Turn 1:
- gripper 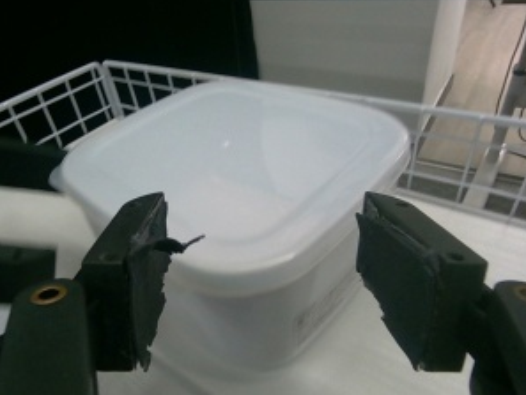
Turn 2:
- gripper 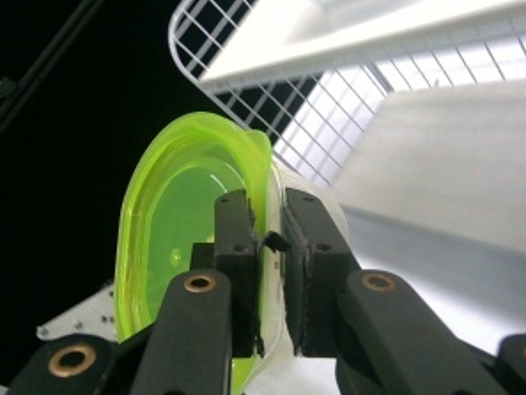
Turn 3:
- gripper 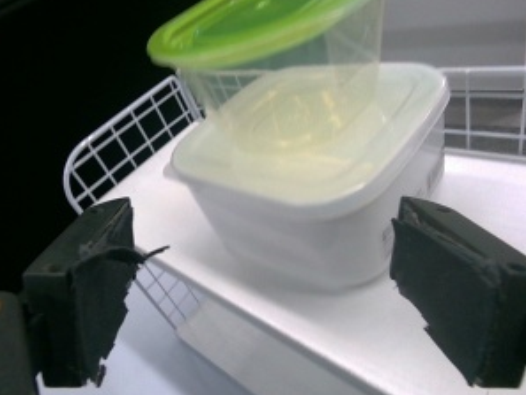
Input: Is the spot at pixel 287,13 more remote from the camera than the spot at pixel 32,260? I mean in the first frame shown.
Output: yes
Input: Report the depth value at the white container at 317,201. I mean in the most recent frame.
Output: 0.15 metres, roughly.
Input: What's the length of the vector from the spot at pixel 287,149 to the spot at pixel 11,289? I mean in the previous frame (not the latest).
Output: About 0.91 metres, straight-line.
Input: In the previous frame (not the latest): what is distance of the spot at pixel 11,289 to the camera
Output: 1.01 metres.
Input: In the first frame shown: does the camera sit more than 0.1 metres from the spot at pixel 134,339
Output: no
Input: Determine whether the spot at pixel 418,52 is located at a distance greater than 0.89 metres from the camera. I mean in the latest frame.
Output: yes
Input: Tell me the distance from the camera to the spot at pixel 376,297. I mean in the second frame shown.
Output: The depth is 0.07 metres.
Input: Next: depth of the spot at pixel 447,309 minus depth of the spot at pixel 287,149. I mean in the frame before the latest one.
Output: Around -0.29 metres, I think.
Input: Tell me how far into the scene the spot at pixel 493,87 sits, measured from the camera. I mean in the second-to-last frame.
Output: The spot at pixel 493,87 sits about 0.36 metres away.
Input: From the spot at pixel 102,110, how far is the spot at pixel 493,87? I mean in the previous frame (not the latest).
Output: About 0.98 metres.
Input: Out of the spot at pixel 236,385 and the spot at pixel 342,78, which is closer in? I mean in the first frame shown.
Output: The spot at pixel 236,385 is closer.
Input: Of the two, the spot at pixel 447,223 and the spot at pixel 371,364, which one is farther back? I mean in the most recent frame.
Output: The spot at pixel 371,364 sits farther back.
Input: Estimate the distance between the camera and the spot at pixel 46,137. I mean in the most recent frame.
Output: Around 1.04 metres.
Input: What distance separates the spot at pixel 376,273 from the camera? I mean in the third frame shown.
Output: Around 0.18 metres.
